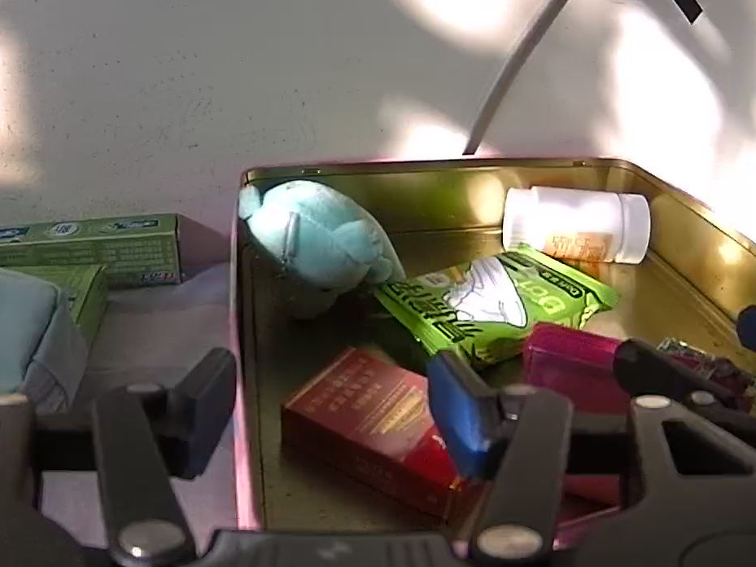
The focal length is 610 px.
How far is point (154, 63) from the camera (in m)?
0.365
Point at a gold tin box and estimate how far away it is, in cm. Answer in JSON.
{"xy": [703, 219], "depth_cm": 35.8}
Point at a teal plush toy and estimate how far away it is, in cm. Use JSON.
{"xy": [320, 243], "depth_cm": 30.4}
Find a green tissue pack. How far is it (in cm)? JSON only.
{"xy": [495, 305], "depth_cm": 32.6}
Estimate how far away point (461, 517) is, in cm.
22.0
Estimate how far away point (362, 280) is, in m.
0.340
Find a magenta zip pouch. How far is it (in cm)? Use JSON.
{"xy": [573, 358], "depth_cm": 22.1}
